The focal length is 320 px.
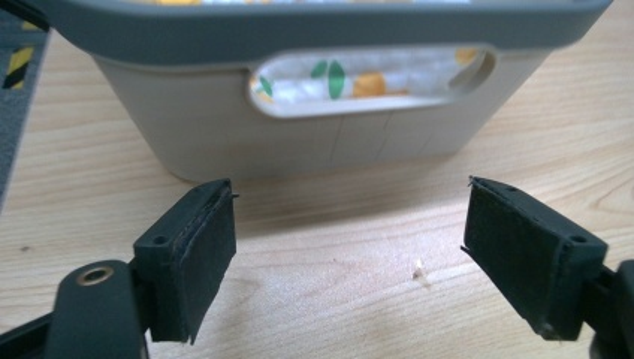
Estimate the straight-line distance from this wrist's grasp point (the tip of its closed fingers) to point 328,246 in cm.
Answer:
3.7

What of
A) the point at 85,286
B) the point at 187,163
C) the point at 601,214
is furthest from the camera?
the point at 601,214

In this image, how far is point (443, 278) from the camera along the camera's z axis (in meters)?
0.139

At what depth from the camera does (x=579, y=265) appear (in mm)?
65

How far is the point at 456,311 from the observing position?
132 millimetres

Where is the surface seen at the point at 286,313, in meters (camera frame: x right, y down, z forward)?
(-0.011, 0.052, 0.124)

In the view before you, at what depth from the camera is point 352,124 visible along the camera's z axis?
0.127 meters

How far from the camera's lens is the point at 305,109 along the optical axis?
11.6 centimetres

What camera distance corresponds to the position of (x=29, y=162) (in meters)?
0.146

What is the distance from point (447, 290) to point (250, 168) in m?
0.100

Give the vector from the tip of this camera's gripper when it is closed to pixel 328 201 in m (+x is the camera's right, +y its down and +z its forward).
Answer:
(-0.005, 0.004, 0.041)

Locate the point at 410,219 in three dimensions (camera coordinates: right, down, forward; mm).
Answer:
(45, 19, 153)

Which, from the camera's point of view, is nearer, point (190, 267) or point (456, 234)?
point (190, 267)

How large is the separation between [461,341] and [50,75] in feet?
0.790

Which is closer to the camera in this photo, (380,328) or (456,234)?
(380,328)

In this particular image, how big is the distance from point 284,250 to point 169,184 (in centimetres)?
6.2

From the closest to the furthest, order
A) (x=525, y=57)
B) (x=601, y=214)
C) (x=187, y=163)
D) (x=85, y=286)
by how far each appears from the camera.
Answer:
(x=85, y=286) → (x=525, y=57) → (x=187, y=163) → (x=601, y=214)

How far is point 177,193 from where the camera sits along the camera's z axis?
148 millimetres

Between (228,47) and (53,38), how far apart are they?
0.180 m

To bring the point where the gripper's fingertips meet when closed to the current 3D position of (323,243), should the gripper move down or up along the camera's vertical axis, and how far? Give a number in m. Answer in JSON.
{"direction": "down", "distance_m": 0.021}

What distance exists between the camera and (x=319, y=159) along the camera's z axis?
0.148 metres

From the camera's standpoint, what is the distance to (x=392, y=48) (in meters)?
0.095

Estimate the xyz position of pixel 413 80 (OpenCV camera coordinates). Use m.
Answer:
(0.037, -0.037, 0.121)

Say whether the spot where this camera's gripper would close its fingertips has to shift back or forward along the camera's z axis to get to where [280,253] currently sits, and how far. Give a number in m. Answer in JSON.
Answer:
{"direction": "forward", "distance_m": 0.024}

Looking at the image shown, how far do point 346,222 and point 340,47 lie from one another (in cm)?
8.1

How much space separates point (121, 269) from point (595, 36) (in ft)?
1.231

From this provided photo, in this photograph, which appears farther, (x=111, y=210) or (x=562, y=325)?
(x=111, y=210)
